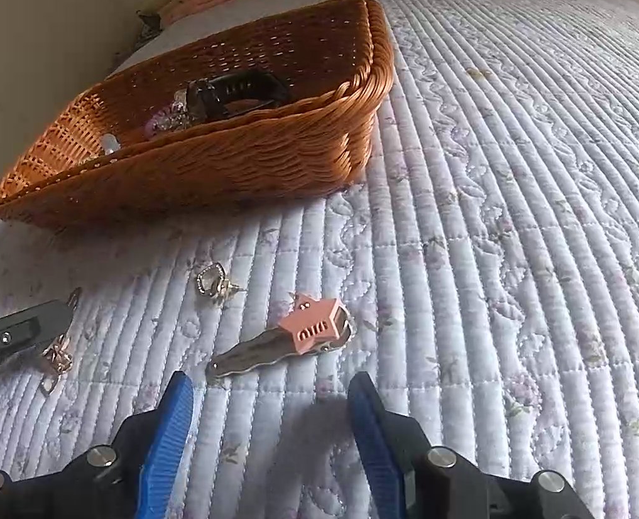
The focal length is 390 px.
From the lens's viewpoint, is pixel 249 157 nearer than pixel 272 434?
No

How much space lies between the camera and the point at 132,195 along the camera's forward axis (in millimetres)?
189

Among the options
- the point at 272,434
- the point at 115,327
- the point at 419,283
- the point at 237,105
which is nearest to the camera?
the point at 272,434

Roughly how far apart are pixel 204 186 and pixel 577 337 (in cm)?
17.6

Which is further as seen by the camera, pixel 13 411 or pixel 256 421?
pixel 13 411

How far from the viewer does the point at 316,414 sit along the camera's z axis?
0.403 feet

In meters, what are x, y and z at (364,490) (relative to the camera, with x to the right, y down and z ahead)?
(0.016, 0.069, 0.102)

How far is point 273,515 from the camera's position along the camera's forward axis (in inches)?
4.01

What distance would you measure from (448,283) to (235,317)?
8.7cm

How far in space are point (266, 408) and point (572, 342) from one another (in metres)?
0.113

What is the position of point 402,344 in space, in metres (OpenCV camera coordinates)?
(0.030, 0.029, 0.133)

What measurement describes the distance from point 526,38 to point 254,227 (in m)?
0.324

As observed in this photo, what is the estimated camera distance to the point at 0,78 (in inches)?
35.06

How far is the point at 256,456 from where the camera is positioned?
0.384 feet

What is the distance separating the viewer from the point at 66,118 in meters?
0.281

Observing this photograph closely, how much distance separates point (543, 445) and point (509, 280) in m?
0.064

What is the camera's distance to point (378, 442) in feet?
0.284

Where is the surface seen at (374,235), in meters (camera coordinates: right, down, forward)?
(0.024, -0.010, 0.170)

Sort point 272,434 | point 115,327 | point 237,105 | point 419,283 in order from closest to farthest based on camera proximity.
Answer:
point 272,434 → point 419,283 → point 115,327 → point 237,105

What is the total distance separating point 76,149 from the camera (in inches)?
11.31

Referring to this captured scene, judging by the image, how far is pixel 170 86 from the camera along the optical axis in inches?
11.61

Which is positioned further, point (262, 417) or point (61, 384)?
point (61, 384)

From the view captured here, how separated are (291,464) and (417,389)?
0.157 ft
